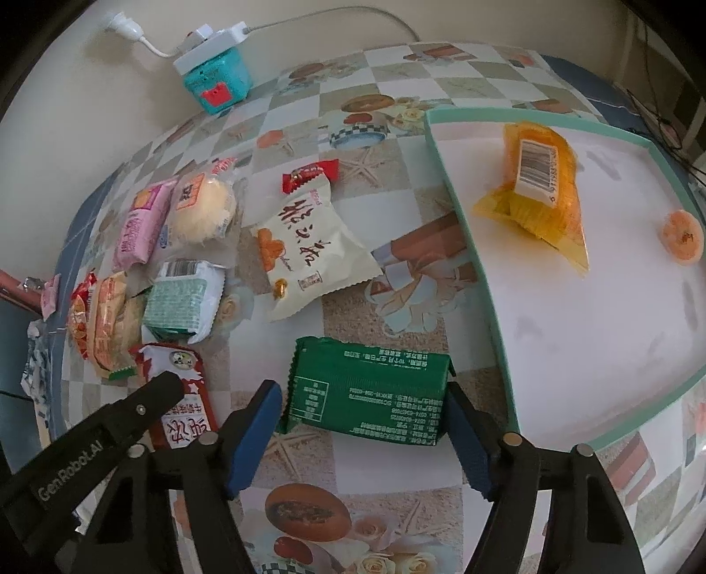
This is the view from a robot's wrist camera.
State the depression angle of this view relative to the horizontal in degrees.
65
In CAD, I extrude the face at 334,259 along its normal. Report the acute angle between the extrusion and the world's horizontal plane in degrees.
69
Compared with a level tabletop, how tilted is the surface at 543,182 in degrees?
8
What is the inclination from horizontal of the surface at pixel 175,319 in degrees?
4
